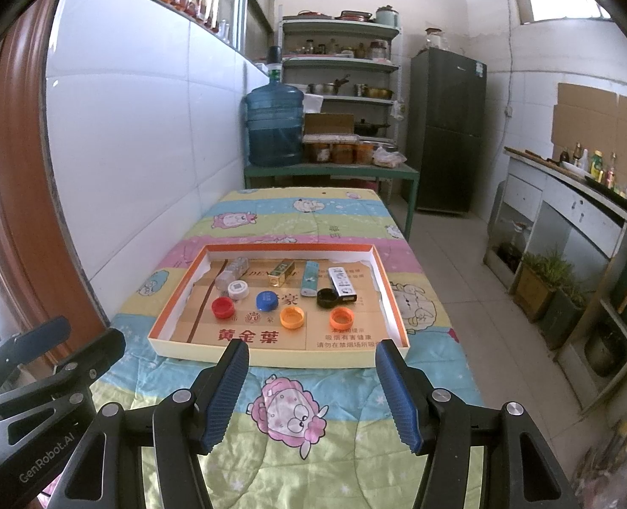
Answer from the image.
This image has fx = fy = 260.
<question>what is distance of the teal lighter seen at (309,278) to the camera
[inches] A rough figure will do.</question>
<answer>About 15 in.</answer>
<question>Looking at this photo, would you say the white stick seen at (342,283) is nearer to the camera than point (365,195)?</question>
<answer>Yep.</answer>
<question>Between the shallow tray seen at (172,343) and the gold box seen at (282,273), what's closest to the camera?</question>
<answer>The shallow tray.</answer>
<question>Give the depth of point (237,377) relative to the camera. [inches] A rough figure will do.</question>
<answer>About 4 in.</answer>
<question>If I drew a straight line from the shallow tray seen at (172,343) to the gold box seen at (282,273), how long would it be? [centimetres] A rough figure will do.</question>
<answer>About 19 cm.</answer>
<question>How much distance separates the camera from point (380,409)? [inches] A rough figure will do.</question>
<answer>About 9 in.</answer>
